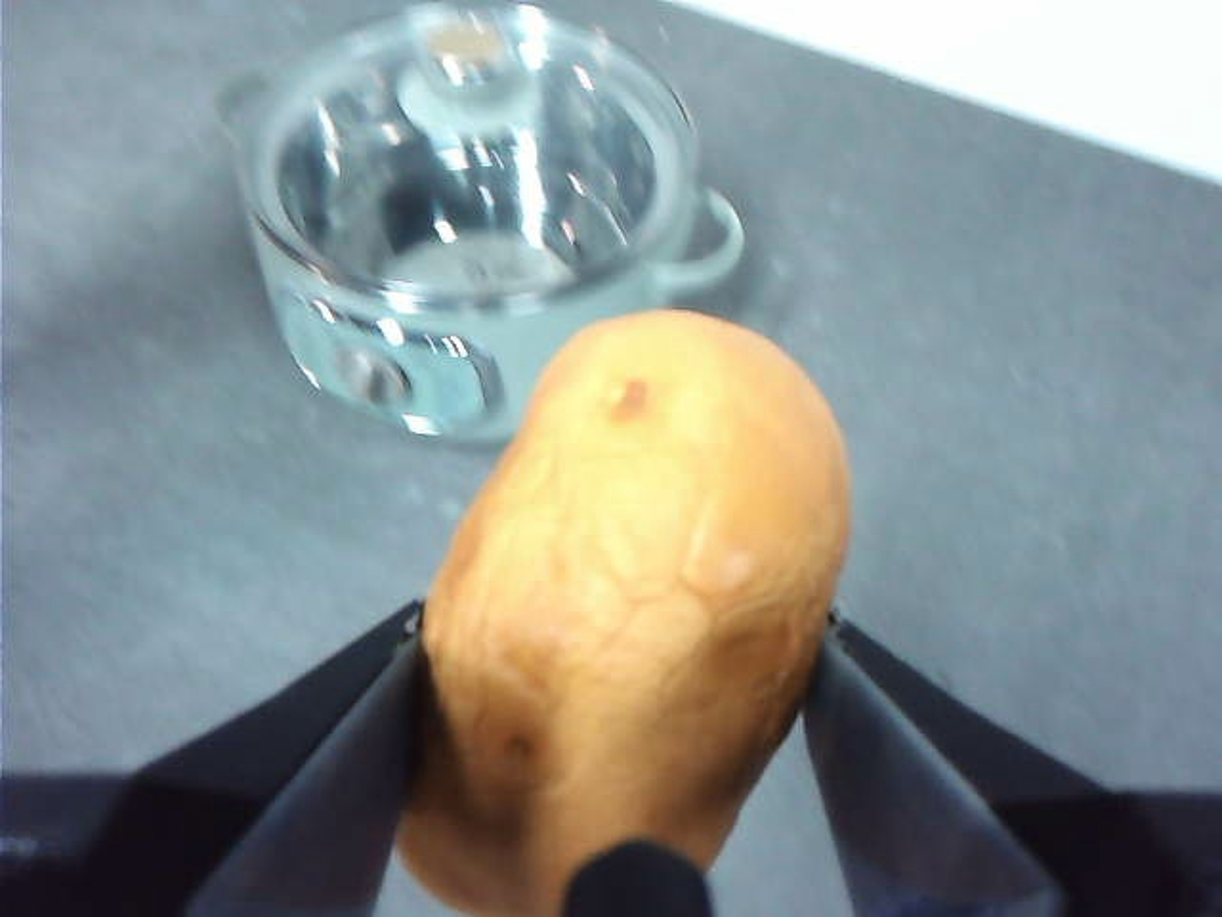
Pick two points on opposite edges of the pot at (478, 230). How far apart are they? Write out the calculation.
True size ~ 25.1 cm
Opposite edges: (274, 306), (685, 109)
Size in the image = sqrt((685 - 274)**2 + (306 - 109)**2) = 456 px
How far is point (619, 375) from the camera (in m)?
0.11
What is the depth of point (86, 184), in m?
0.60
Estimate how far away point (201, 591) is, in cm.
45.8
